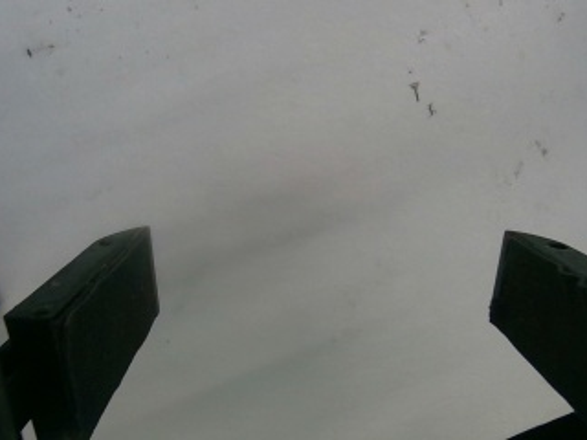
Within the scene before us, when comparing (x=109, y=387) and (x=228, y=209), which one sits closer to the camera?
(x=109, y=387)

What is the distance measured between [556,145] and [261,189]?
0.414ft

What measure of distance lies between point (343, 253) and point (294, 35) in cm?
8.7

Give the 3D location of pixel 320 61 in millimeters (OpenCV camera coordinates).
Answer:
(10, -61, 153)

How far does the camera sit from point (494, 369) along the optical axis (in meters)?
0.180

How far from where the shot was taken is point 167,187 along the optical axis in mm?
152

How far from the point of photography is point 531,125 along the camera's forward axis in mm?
168

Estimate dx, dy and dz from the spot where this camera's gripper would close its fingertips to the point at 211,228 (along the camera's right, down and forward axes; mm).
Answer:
(-39, -4, 43)

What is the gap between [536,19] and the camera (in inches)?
6.39

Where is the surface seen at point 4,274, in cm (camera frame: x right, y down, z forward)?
(-11.1, 2.1, 14.8)

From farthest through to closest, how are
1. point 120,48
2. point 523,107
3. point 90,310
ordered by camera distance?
1. point 523,107
2. point 120,48
3. point 90,310

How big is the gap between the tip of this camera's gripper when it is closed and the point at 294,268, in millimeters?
51

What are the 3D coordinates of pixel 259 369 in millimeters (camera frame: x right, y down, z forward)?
(-14, 63, 166)

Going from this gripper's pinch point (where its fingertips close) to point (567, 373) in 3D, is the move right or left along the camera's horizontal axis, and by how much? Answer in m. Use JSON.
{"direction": "right", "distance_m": 0.044}

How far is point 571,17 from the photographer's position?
0.538ft

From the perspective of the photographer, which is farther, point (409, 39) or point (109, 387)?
point (409, 39)

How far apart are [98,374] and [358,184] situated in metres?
0.118

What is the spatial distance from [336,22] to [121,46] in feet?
0.265

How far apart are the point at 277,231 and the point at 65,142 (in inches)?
3.42

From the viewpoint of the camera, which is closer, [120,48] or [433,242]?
[120,48]

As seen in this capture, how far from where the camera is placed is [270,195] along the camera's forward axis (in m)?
0.158

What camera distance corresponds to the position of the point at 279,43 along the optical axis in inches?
5.93

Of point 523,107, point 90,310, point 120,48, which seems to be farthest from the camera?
point 523,107

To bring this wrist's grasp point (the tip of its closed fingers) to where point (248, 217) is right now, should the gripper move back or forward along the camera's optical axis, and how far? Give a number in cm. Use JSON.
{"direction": "forward", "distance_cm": 4.4}

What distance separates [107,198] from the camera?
15.0 cm

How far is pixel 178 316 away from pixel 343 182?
0.086 meters

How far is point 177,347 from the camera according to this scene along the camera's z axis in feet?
0.528
